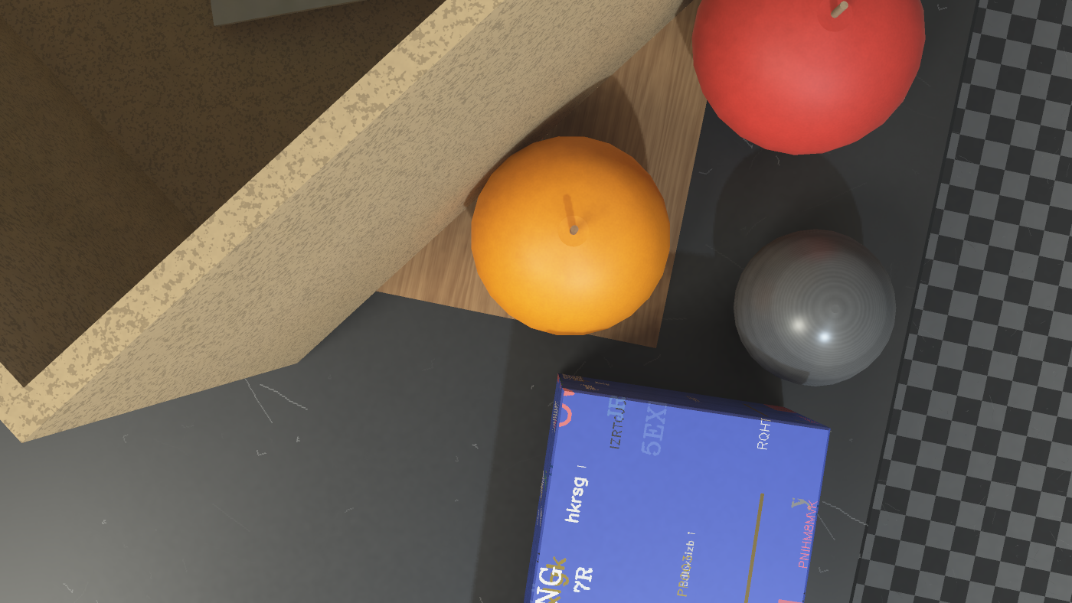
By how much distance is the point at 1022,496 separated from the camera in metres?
1.066

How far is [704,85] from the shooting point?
0.372 metres

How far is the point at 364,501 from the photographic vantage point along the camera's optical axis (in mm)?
412

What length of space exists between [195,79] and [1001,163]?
892 mm

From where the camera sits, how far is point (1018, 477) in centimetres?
106.6

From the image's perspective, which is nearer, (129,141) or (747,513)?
(747,513)

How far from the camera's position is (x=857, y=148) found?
0.411m

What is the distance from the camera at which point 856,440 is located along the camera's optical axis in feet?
1.351

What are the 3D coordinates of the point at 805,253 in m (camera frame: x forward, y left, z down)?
(0.363, -0.093, -0.016)

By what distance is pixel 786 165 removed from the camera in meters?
0.411

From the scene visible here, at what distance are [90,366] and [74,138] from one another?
0.196m

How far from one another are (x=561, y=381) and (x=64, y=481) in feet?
0.661

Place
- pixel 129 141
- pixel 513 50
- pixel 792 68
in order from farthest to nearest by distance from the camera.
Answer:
pixel 129 141, pixel 792 68, pixel 513 50

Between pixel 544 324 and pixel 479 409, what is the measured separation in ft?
0.210

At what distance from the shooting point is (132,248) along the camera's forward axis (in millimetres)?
315

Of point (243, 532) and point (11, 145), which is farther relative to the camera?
point (243, 532)

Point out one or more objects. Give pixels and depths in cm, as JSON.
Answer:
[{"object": "ball", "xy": [815, 308], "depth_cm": 35.5}]

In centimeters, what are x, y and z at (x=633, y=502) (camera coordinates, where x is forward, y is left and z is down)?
(34.6, -3.2, 6.6)
